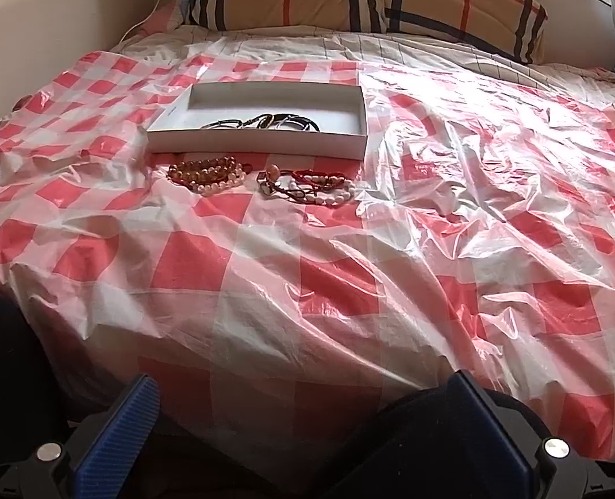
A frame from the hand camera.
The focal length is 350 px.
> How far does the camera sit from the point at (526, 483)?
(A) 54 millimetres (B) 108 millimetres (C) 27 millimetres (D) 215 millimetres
(A) 54 millimetres
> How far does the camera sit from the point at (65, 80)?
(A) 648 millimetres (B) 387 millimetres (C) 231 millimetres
(A) 648 millimetres
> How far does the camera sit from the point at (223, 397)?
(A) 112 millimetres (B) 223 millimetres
(B) 223 millimetres
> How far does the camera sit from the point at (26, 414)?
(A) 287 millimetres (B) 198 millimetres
(B) 198 millimetres
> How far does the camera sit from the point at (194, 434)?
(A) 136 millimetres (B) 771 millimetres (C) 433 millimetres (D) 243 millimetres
(D) 243 millimetres
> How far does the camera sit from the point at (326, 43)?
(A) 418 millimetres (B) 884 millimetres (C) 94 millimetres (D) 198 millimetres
(B) 884 millimetres
